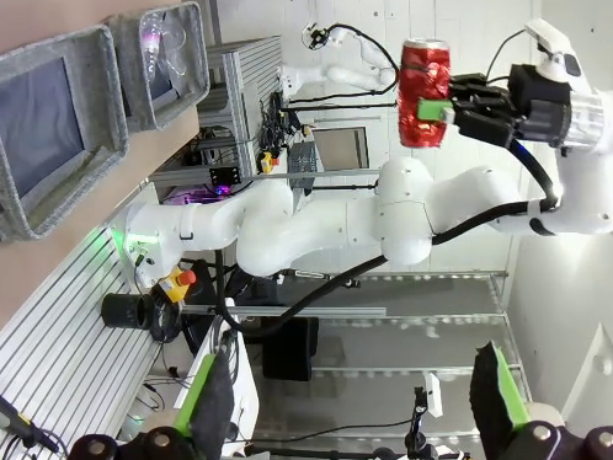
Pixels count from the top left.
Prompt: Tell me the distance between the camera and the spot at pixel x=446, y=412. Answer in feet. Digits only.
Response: 9.8

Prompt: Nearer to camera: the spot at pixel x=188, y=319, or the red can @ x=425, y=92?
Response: red can @ x=425, y=92

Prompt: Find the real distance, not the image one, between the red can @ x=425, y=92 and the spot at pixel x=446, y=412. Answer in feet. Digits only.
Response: 10.0

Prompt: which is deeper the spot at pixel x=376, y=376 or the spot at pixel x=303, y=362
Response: spot at pixel x=376, y=376

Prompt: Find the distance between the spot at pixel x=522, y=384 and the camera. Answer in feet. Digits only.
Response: 9.9

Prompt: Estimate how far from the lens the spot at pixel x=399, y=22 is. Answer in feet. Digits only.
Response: 10.1

